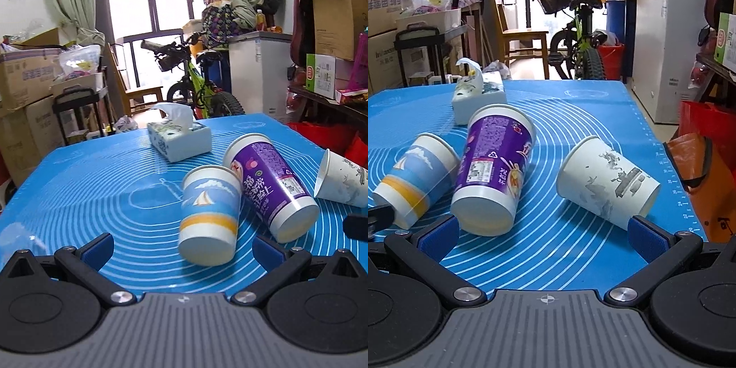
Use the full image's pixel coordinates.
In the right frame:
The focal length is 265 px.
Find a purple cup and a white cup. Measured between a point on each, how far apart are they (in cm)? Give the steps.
Purple cup: at (495, 169), depth ≈ 21.8 cm
White cup: at (605, 180), depth ≈ 21.3 cm
Difference in the image plane ≈ 9.1 cm
Depth difference = 21.8 − 21.3 = 0.5 cm
Distance = √(difference in the image plane² + depth difference²) = √(9.1² + 0.5²) = 9.1 cm
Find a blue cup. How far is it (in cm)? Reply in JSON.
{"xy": [421, 176], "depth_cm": 22.7}
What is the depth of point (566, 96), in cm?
52.2
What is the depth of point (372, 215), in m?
0.149
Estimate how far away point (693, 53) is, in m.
1.137
